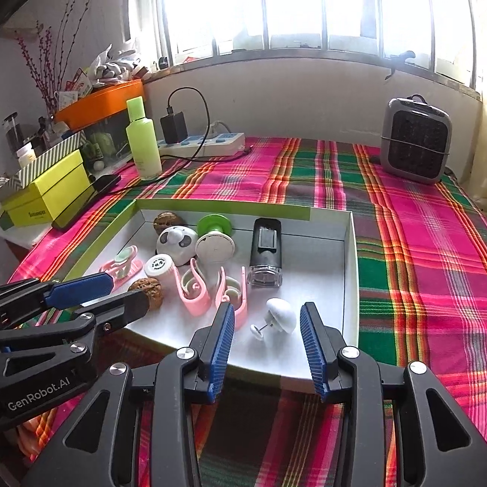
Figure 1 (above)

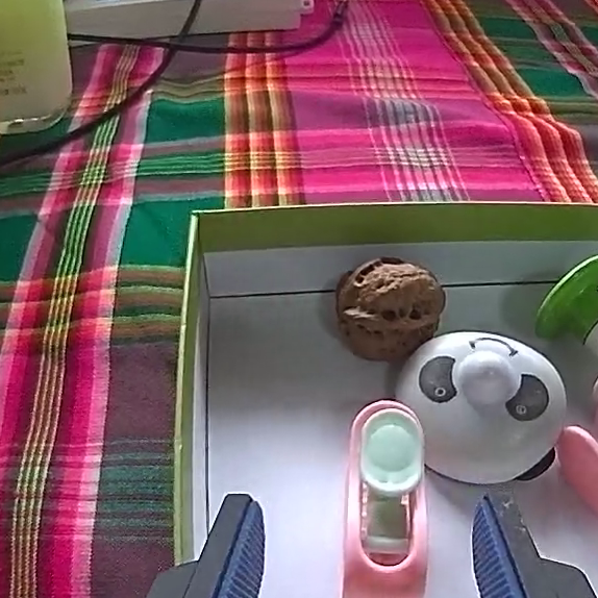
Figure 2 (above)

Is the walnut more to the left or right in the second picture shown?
Right
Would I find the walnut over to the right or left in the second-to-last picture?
Left
